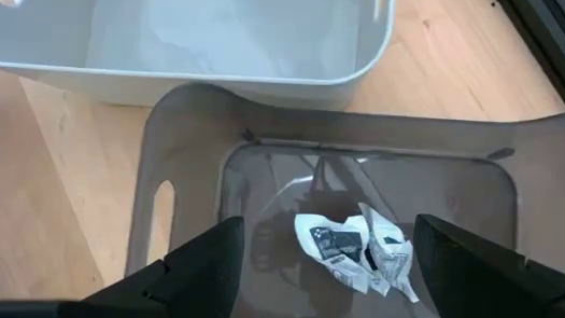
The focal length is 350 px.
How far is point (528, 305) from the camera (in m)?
0.061
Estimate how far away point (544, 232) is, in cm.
18.1
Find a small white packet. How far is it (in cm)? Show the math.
Pixel: (390, 246)
Edges: (376, 211), (412, 302)
Size in the image = sqrt((412 - 376)**2 + (302 - 211)**2) = 98 px
True size ~ 5.5 cm
Depth = focal length * true size / size in the image = 350 * 5.5 / 98 = 19.6 cm
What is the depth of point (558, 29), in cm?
19.2
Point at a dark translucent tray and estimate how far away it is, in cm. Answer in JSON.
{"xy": [521, 181], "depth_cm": 19.5}
